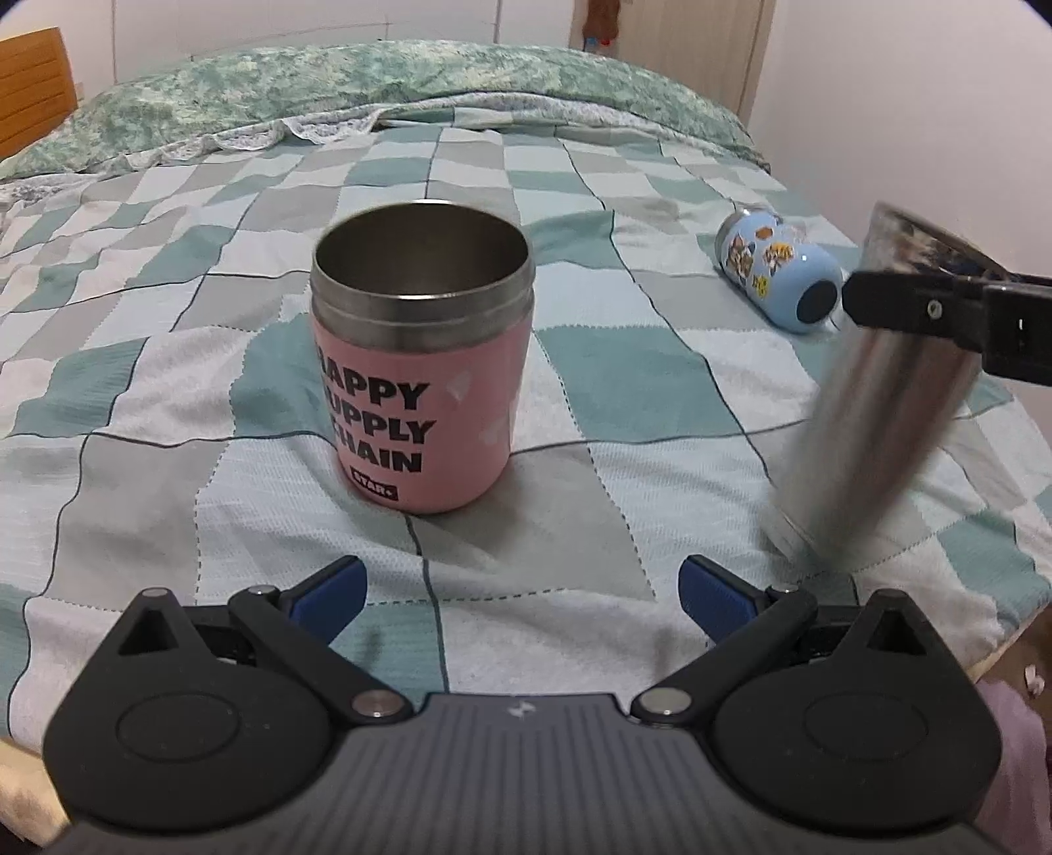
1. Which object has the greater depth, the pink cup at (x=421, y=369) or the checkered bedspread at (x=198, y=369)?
It's the checkered bedspread.
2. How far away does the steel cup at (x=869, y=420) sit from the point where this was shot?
Estimated at 13.0 cm.
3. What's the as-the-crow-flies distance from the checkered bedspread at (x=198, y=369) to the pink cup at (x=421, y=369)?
19.0 cm
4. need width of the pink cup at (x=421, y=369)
Best guess: 7.2 cm.
